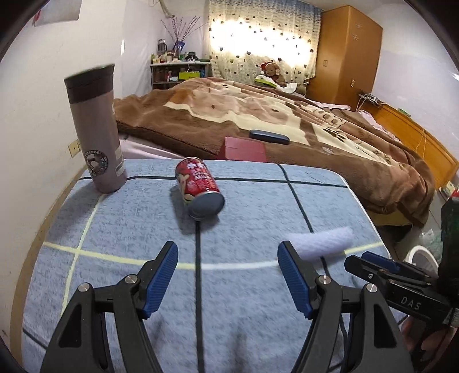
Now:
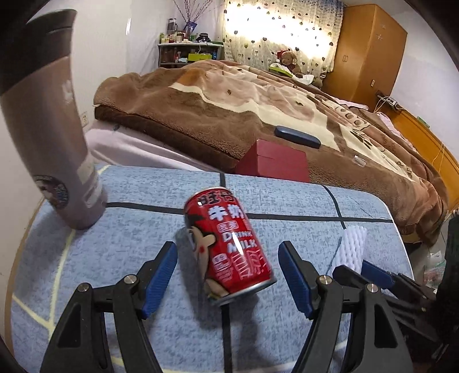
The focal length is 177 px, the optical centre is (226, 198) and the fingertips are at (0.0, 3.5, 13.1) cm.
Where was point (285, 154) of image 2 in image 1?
[248, 145]
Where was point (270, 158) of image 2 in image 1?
[235, 148]
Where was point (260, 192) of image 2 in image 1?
[224, 167]
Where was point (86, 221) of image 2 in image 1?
[114, 186]
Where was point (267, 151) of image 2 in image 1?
[233, 144]
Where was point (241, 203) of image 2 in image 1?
[211, 172]
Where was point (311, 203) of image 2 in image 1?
[263, 172]
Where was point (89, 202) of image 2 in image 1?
[118, 172]
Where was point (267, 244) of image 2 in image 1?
[226, 192]
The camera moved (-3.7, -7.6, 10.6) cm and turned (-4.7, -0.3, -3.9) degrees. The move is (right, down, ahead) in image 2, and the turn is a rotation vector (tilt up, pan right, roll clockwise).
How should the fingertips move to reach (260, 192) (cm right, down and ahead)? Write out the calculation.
Same point in image 1: (224, 167)
Lens distortion: small
Corrected for the turn = (224, 167) rotated by (4.7, 0.3, 3.9) degrees = (228, 152)
Disparity in y = 152 − 192 = -40 px
Pixels from centre = 152 − 198 = -46 px
Depth = (focal length × move down − pixels from centre × move ahead) ÷ disparity = (177 × (-7.6) − (-46) × 10.6) ÷ (-40) = (-1345.2 − (-487.6)) ÷ (-40) = -857.6 ÷ (-40) = 21.4 cm
Right of the camera = (x − centre x) × depth ÷ focal length = (260 − 226) × 21.4 ÷ 177 = 4.1 cm
Down from the camera = (y − centre y) × depth ÷ focal length = (192 − 198) × 21.4 ÷ 177 = -0.7 cm
From the fingertips = (right, down, depth) − fingertips = (4.1, -0.7, 21.4) − (0.0, 3.5, 13.1) = (4.1, -4.2, 8.3) cm
Is that point where the fingertips would close? no
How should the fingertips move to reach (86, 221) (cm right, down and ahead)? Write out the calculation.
Same point in image 1: (114, 186)
Lens distortion: too large to triangulate
Depth ≈ 13.5 cm
Right of the camera ≈ -14.1 cm
Down from the camera ≈ 2.3 cm
From the fingertips = (right, down, depth) − fingertips = (-14.1, 2.3, 13.5) − (0.0, 3.5, 13.1) = (-14.1, -1.2, 0.4) cm
Is that point where the fingertips would close? no
